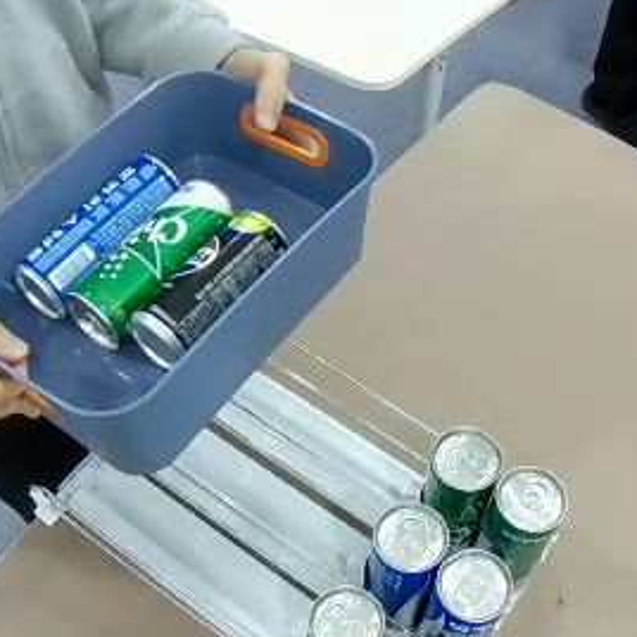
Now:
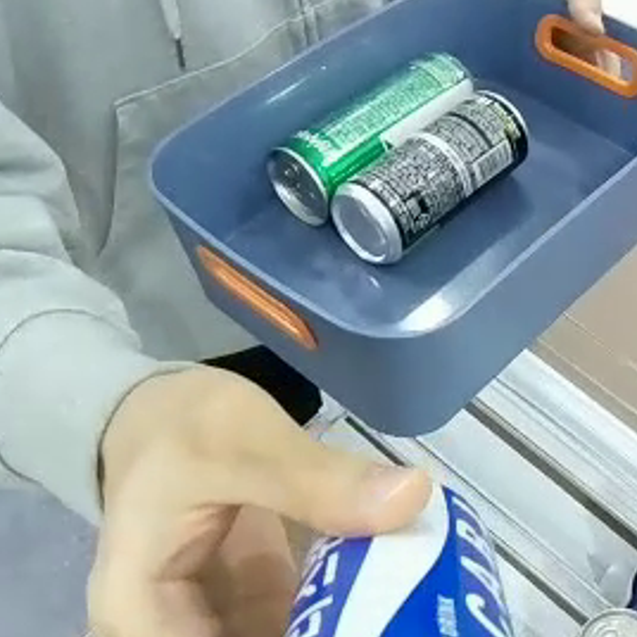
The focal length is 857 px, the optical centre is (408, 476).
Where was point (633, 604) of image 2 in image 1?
[365, 585]
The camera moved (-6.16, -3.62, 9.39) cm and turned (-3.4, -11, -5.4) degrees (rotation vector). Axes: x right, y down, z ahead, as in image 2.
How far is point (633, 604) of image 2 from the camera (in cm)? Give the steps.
Match in image 1: (365, 585)
Lens distortion: too large to triangulate
Depth ≈ 55.3 cm
